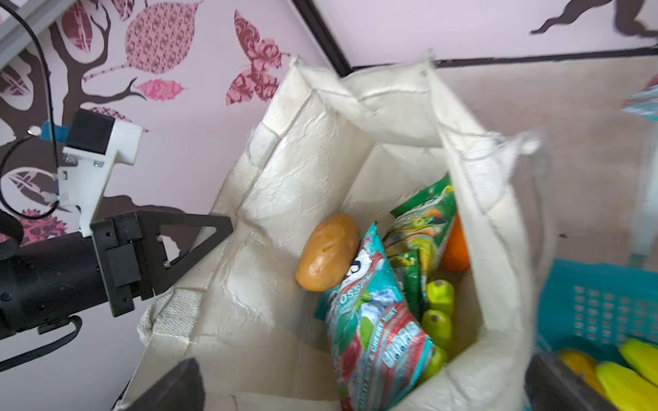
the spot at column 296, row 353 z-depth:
376mm.
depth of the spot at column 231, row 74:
693mm.
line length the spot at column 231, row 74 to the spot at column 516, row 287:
659mm.
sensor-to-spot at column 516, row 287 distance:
191mm.
